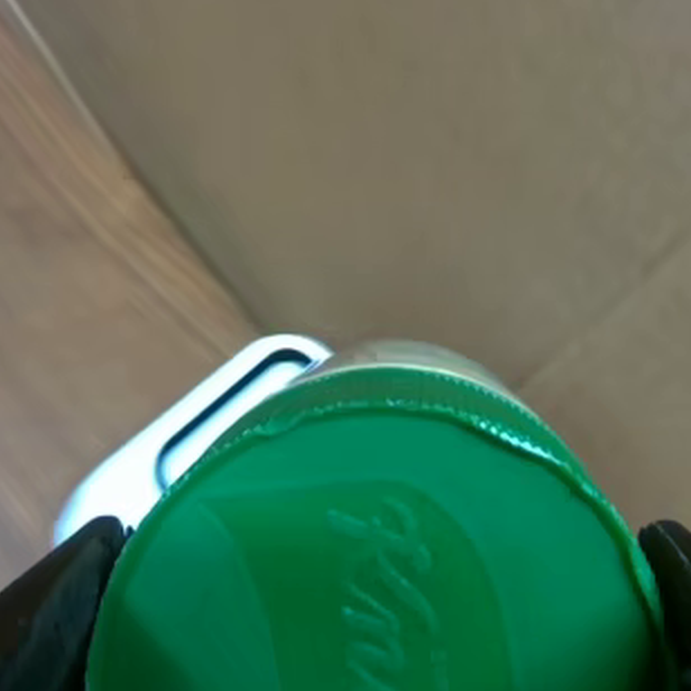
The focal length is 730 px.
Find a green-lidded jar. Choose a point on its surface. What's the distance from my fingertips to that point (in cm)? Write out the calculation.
Where the fingertips would meet: pixel (404, 560), depth ≈ 9.5 cm
Green-lidded jar: pixel (384, 555), depth ≈ 7.9 cm
Ahead = object depth − fingertip depth = 7.9 − 9.5 = -1.6 cm
Right of the fingertips ≈ -0.2 cm
Down from the fingertips ≈ -0.6 cm
Distance = √(ahead² + right² + down²) = √((-1.6)² + (-0.2)² + (-0.6)²) = 1.7 cm
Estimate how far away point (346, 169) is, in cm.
36.6
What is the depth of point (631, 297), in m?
0.286
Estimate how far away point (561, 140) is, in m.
0.282
